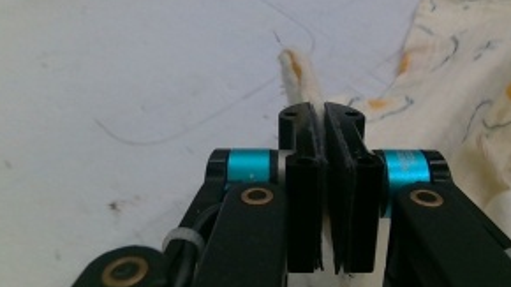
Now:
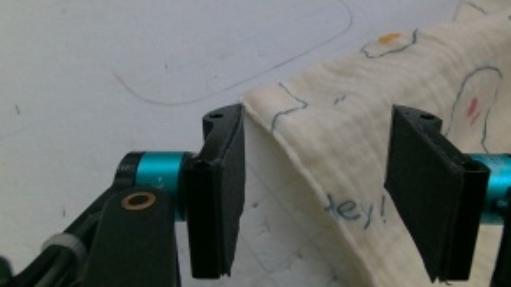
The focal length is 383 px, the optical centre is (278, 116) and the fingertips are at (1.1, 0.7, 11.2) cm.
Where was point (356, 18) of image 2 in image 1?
[318, 41]
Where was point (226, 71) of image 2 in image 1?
[199, 106]
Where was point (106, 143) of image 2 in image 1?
[92, 187]
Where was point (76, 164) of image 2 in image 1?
[66, 210]
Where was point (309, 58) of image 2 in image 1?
[275, 86]
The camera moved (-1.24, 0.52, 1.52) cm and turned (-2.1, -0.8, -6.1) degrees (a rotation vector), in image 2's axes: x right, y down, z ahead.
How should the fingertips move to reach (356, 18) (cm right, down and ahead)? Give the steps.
Match in image 1: (318, 41)
Lens distortion: small
With the camera's turn undone = (318, 41) rotated by (2.1, 0.8, 6.1) degrees = (332, 31)
Disparity in x = 332 - 356 = -24 px
Pixels from centre = 332 - 278 = 54 px
Depth = (focal length · move right - pixels from centre · move ahead) / disparity = (383 · (-1.24) - 54 · 1.52) / (-24) = (-474.92 - 82.08) / (-24) = -557 / (-24) = 23.2 cm
Right of the camera = (x - centre x) · depth / focal length = (356 - 278) · 23.2 / 383 = 4.7 cm
Down from the camera = (y - centre y) · depth / focal length = (18 - 116) · 23.2 / 383 = -5.9 cm
From the fingertips = (right, down, depth) - fingertips = (4.7, -5.9, 23.2) - (1.1, 0.7, 11.2) = (3.6, -6.6, 12.0) cm
Would the fingertips close on that exact spot? no
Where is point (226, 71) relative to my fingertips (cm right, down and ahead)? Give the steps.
Match in image 1: (199, 106)
Lens distortion: small
With the camera's turn undone = (199, 106) rotated by (2.1, 0.8, 6.1) degrees = (207, 84)
Disparity in x = 207 - 226 = -19 px
Pixels from centre = 207 - 278 = -71 px
Depth = (focal length · move right - pixels from centre · move ahead) / disparity = (383 · (-1.24) - (-71) · 1.52) / (-19) = (-474.92 - (-107.92)) / (-19) = -367 / (-19) = 19.3 cm
Right of the camera = (x - centre x) · depth / focal length = (226 - 278) · 19.3 / 383 = -2.6 cm
Down from the camera = (y - centre y) · depth / focal length = (71 - 116) · 19.3 / 383 = -2.3 cm
From the fingertips = (right, down, depth) - fingertips = (-2.6, -2.3, 19.3) - (1.1, 0.7, 11.2) = (-3.7, -3.0, 8.1) cm
Would the fingertips close on that exact spot? no
